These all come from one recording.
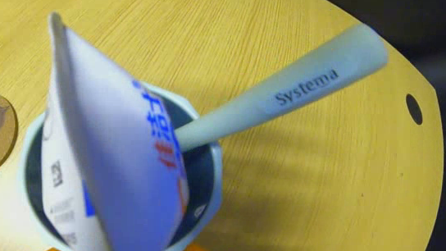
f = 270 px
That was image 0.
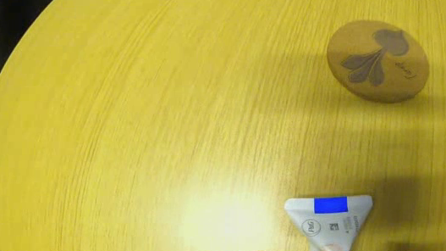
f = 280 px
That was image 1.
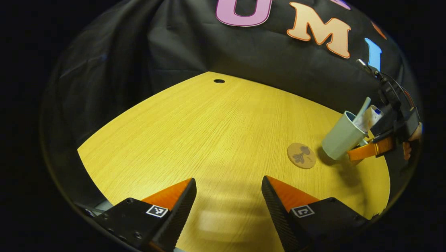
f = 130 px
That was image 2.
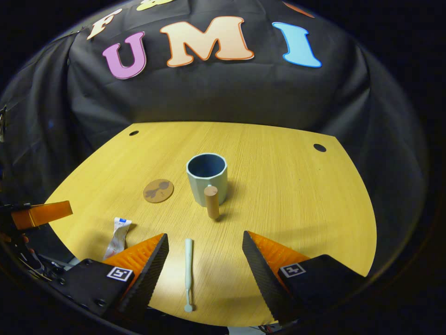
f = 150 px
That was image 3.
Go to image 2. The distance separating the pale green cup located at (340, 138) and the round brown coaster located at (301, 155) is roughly 10.7 centimeters.
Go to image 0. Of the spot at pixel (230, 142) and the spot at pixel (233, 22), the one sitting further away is the spot at pixel (233, 22).
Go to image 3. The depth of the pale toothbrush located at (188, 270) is 18.9 centimeters.
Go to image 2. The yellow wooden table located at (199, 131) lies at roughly 28.9 centimeters from the camera.
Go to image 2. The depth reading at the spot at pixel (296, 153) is 25.9 centimeters.
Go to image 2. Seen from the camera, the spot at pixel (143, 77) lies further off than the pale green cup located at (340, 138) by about 42.5 centimeters.
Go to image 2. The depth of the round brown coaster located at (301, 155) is 25.3 centimeters.
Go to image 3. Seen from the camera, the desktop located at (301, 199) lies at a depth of 29.9 centimeters.
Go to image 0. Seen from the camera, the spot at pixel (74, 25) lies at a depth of 21.3 centimeters.
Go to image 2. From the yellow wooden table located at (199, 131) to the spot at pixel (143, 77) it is 63.1 centimeters.
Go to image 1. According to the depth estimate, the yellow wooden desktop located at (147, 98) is 20.6 centimeters from the camera.
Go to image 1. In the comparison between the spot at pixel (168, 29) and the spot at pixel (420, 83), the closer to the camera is the spot at pixel (420, 83).
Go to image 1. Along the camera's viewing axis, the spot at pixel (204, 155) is 18.0 centimeters out.
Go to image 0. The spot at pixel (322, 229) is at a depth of 20.4 centimeters.
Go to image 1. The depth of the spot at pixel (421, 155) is 14.4 centimeters.
